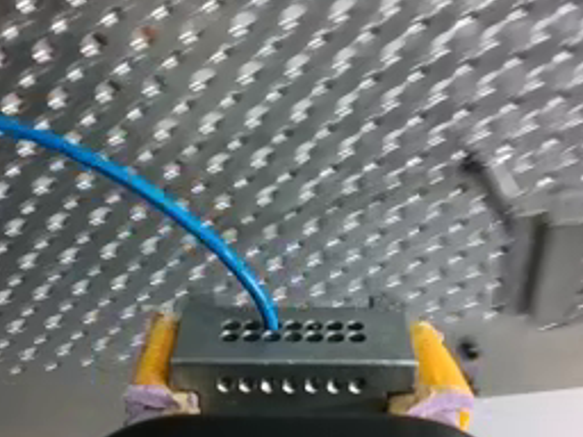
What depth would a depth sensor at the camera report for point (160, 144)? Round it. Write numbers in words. Twelve inches.
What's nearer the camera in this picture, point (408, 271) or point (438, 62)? Point (438, 62).
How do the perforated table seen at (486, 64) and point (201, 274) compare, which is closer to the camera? The perforated table seen at (486, 64).
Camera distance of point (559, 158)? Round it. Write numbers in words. Twelve inches.
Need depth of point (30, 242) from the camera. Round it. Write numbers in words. Thirteen inches.
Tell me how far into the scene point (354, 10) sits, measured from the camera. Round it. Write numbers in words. Eleven inches.
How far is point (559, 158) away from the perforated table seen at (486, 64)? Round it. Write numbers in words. Two inches.
